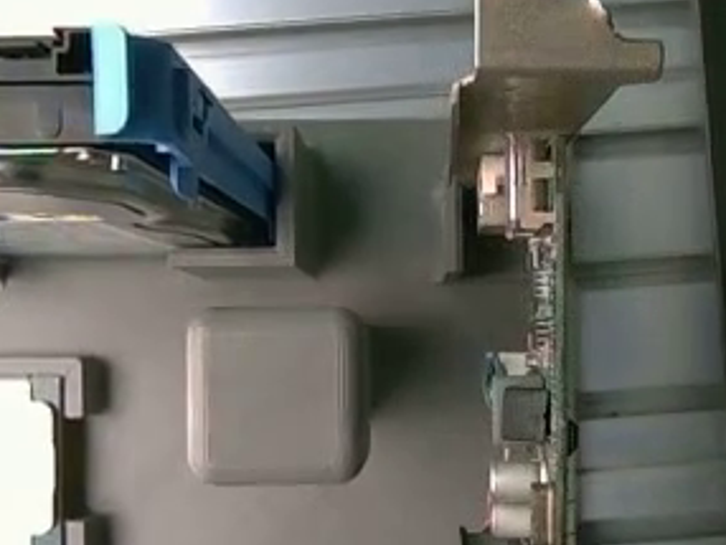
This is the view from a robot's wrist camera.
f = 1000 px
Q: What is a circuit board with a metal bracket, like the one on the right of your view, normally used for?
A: It is normally plugged into a computer to add a function or connection.
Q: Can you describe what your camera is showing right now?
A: I see computer parts held in a grey fixture, including a circuit board with a metal bracket on the right and a drive in a blue-trimmed holder at the upper left, with a rounded grey block between them.
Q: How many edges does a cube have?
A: A cube has twelve edges.
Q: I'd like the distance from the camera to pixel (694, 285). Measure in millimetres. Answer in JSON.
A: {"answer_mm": 301}
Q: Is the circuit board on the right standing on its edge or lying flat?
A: It is standing on its edge.
